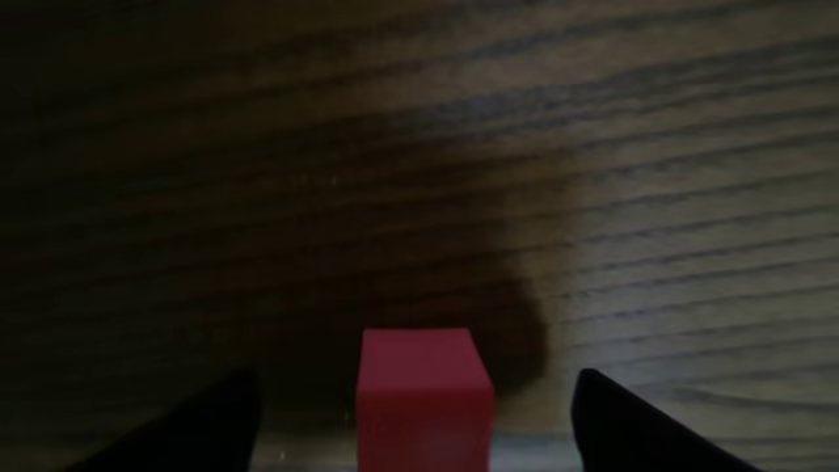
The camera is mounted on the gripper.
The red cube — how much sideways and how much up or down to line up? Answer in centimeters. Just the number. Positive means right and up. -> [0.3, 1.7]
Estimate the distance between the camera and the red cube. Answer in centimeters. Just the number. -> 7.5
